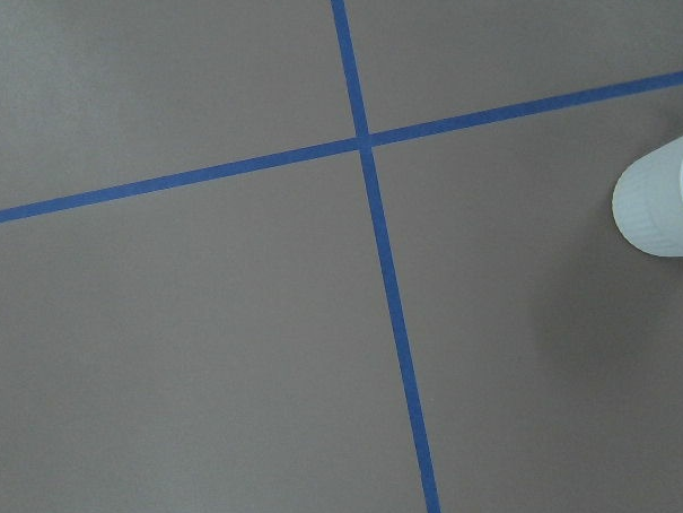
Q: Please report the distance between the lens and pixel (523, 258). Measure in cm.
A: Depth: 39.9 cm.
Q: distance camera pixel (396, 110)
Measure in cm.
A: Close to 40.9 cm.
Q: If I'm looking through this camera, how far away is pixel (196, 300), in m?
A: It's roughly 0.413 m from the lens.
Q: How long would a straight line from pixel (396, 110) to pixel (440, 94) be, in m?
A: They're about 0.036 m apart.
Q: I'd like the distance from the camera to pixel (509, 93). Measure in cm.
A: Around 40.4 cm.
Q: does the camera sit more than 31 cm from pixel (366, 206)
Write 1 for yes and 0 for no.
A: 1
